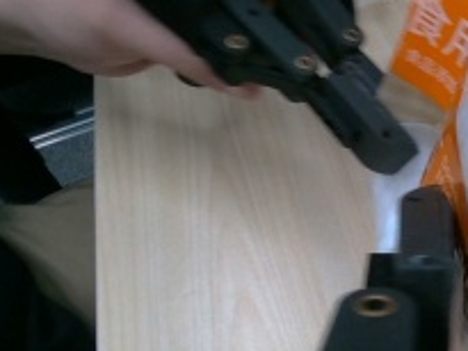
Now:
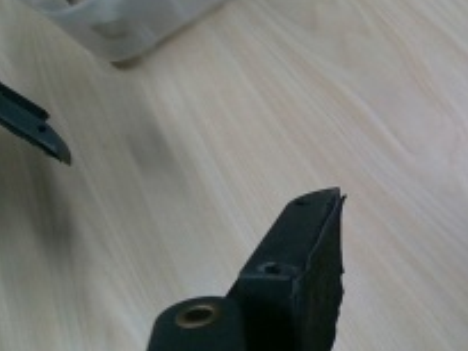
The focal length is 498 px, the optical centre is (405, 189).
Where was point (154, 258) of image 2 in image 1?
[290, 240]
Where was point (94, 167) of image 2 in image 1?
[243, 135]
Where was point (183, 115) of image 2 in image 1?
hidden
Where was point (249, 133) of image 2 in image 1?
hidden
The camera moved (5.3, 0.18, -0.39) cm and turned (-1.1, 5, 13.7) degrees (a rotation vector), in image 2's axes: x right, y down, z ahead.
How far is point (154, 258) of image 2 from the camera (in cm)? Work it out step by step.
Match in image 1: (290, 240)
Lens distortion: small
With the camera's turn undone = (290, 240) rotated by (1.1, -5, -13.7) degrees = (259, 263)
Disparity in x = 259 - 154 = 105 px
Pixels from centre = 259 - 405 = -146 px
Depth = (focal length * move right - pixels from centre * move ahead) / disparity = (498 * 5.3 - (-146) * (-0.39)) / 105 = (2639.4 - 56.94) / 105 = 2582.46 / 105 = 24.6 cm
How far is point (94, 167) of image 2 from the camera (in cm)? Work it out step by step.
Match in image 1: (243, 135)
Lens distortion: small
With the camera's turn undone = (243, 135) rotated by (1.1, -5, -13.7) degrees = (184, 170)
Disparity in x = 184 - 94 = 90 px
Pixels from centre = 184 - 405 = -221 px
Depth = (focal length * move right - pixels from centre * move ahead) / disparity = (498 * 5.3 - (-221) * (-0.39)) / 90 = (2639.4 - 86.19) / 90 = 2553.21 / 90 = 28.4 cm
